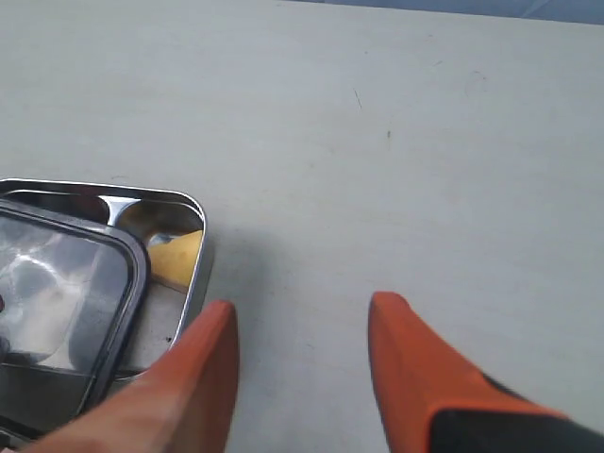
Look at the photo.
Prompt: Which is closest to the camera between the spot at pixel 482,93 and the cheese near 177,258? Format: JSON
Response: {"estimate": "cheese near 177,258"}

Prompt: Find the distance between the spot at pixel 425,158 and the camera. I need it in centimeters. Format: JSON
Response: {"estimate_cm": 46.5}

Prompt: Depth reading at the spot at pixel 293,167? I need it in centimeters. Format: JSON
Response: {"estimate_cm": 47.0}

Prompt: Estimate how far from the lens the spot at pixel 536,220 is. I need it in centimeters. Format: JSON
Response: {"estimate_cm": 42.2}

